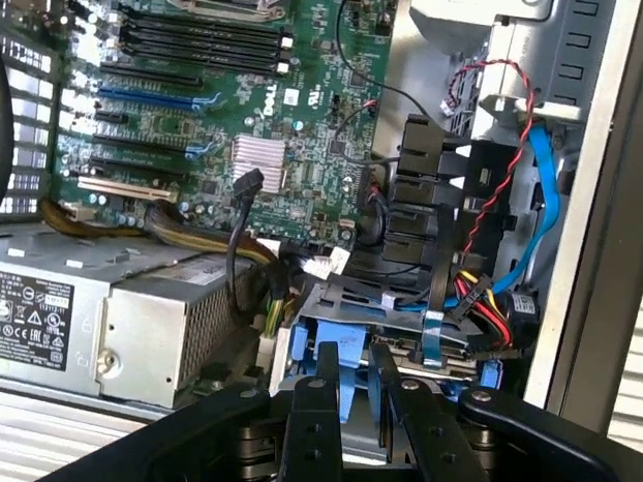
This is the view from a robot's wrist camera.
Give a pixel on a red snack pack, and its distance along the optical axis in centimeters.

I'd need a view that shows the red snack pack, and this one doesn't.

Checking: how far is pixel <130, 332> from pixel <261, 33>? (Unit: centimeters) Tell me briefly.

A string stretched from pixel <130, 332> to pixel <261, 33> would measure 26.2cm.

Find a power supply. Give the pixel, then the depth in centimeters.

<149, 323>, 22.3cm

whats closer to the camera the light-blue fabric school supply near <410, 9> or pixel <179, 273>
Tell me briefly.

I can't tell, because I don't see any light-blue fabric school supply.

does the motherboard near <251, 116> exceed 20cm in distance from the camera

yes

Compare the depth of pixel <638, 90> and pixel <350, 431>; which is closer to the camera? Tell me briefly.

Between pixel <638, 90> and pixel <350, 431>, the one closer to the camera is pixel <638, 90>.

